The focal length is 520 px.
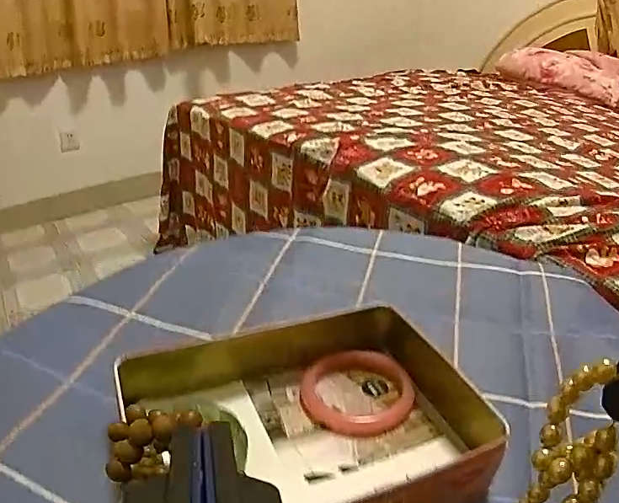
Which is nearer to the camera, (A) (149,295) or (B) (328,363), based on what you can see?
(B) (328,363)

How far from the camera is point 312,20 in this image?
257.8 cm

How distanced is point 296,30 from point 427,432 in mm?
2489

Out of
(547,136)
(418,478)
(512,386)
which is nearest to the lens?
(418,478)

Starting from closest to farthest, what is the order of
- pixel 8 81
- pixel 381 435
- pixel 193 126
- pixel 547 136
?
1. pixel 381 435
2. pixel 547 136
3. pixel 193 126
4. pixel 8 81

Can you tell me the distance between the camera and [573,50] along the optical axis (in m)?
2.184

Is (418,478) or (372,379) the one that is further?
(372,379)

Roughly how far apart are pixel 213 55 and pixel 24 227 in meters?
1.216

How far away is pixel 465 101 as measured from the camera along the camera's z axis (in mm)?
1510

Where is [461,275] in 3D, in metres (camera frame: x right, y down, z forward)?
(0.152, 0.021, 0.501)

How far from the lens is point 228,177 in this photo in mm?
1274

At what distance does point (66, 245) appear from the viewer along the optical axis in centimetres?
194.3

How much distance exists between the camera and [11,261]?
5.933 feet

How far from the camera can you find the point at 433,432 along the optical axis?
0.319 meters

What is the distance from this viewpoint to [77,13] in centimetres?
184.0

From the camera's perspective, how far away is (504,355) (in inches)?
15.66

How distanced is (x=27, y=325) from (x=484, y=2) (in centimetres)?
288.4

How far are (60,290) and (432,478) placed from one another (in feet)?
5.445

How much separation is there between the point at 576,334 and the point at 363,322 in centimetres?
20.6

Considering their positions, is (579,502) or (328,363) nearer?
(579,502)

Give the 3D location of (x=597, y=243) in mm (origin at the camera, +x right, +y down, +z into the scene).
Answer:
(372, -19, 590)

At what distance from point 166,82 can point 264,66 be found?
0.527 m

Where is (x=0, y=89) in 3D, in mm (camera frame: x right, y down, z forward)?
(-1252, -722, 1826)
